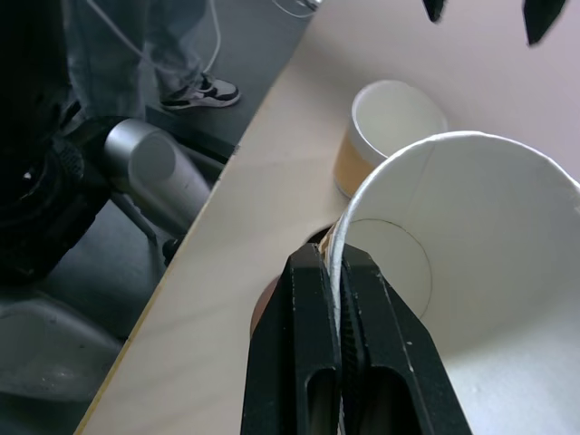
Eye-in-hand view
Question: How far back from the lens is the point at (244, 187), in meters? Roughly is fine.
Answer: I'd estimate 0.31 m.

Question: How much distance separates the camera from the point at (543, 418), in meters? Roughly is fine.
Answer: The depth is 0.10 m.

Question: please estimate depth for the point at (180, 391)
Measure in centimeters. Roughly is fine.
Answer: About 25 cm.

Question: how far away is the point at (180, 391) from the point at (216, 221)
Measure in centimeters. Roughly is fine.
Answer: It comes to 13 cm.

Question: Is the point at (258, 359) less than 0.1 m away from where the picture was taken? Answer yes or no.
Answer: yes

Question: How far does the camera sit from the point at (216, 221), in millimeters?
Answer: Close to 298 mm.

